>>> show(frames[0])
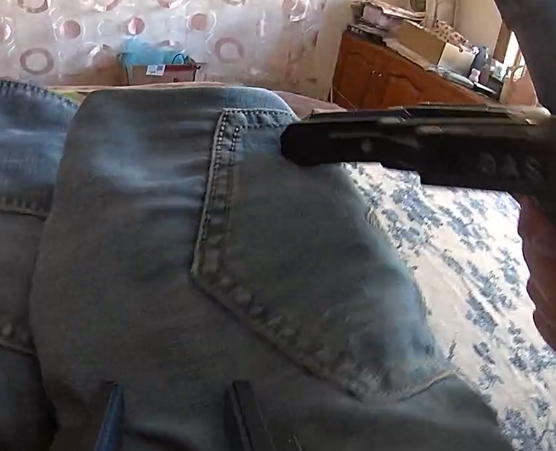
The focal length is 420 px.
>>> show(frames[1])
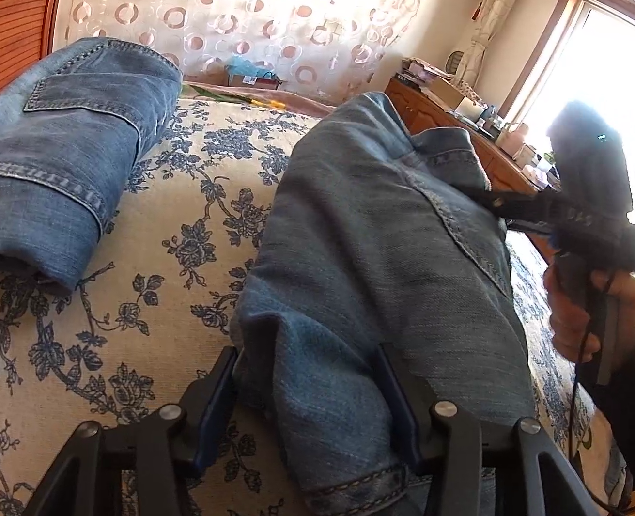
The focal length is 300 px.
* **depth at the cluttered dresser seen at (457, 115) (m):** 1.51
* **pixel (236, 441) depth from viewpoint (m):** 0.10
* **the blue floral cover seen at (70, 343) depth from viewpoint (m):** 0.09
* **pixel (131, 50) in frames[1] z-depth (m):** 0.19
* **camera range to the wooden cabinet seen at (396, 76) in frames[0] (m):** 1.88
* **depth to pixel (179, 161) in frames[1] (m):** 0.20
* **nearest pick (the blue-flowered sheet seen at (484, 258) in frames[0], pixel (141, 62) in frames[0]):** blue-flowered sheet seen at (484, 258) in frames[0]
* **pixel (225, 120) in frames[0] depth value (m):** 0.17
